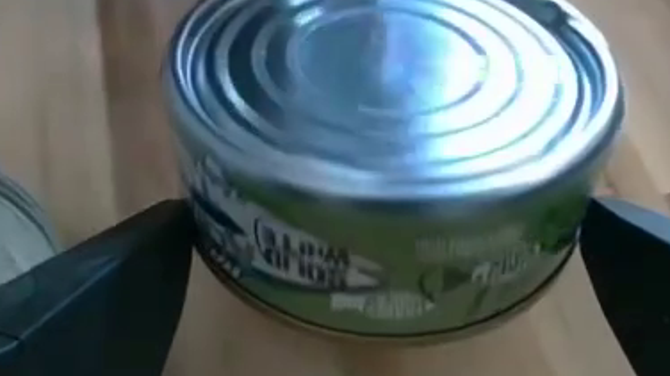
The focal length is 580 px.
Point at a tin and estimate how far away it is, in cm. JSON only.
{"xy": [391, 81], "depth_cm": 9.6}
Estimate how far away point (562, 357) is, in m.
0.13
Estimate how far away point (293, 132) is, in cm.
8.8
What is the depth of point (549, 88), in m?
0.10
